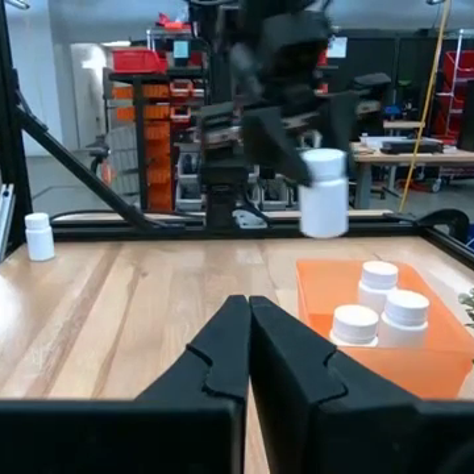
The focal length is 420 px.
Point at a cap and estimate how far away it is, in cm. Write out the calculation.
Pixel: (354, 317)
Opposite edges: (333, 322), (377, 327)
Apparent span = sqrt((377 - 333)**2 + (327 - 322)**2) = 44 px
Real span ~ 3.5 cm
Depth = focal length * real span / apparent span = 420 * 3.5 / 44 = 33.4 cm
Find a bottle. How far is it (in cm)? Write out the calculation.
Pixel: (38, 229)
Opposite edges: (36, 214), (42, 259)
Apparent span = sqrt((42 - 36)**2 + (259 - 214)**2) = 45 px
Real span ~ 7.1 cm
Depth = focal length * real span / apparent span = 420 * 7.1 / 45 = 66.3 cm
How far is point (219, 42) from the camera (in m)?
0.473
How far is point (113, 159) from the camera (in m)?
2.713
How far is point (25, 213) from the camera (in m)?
0.732
